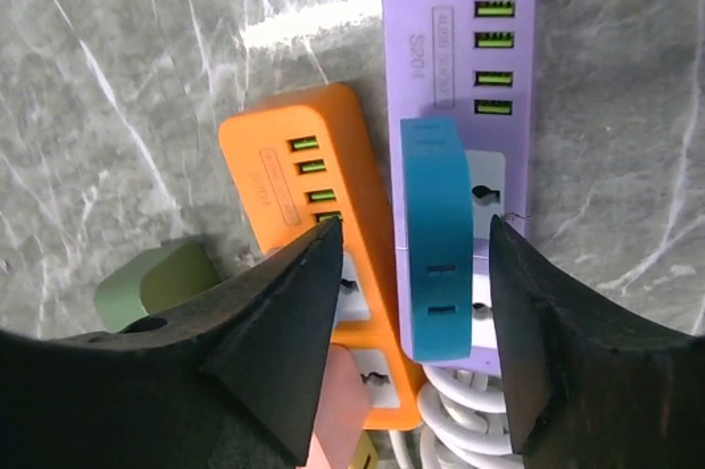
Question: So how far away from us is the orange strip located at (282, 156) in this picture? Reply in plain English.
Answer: It's roughly 198 mm from the lens.

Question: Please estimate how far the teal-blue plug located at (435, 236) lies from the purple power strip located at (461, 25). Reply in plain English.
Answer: About 69 mm, straight-line.

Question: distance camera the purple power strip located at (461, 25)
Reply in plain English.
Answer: 163 mm.

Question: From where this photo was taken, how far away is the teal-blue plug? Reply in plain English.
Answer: It's about 135 mm away.

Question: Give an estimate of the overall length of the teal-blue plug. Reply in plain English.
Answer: 72 mm end to end.

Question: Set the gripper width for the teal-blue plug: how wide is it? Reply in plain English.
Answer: Somewhere near 17 mm.

